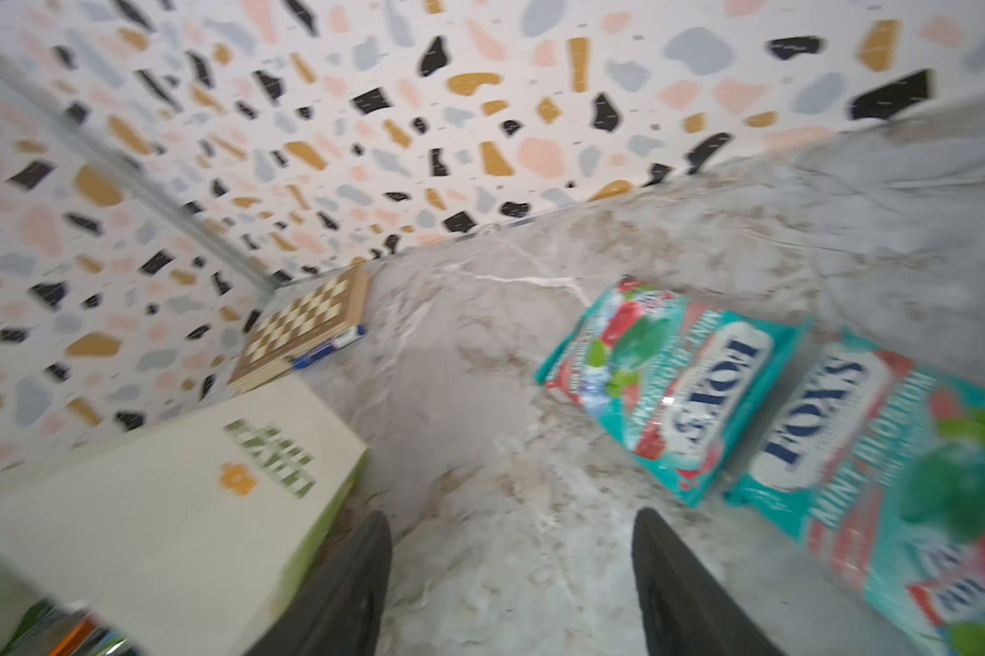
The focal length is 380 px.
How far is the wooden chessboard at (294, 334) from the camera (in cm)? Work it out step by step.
Real size ≈ 25.2 cm
Opposite edges: (233, 372), (367, 289)
Apparent size = √((367 − 233)² + (372 − 289)²) = 158 px
Depth = focal length × real size / apparent size = 380 × 25.2 / 158 = 60.6 cm
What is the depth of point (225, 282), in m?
0.804
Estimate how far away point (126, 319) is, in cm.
67.2
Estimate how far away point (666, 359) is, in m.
0.269
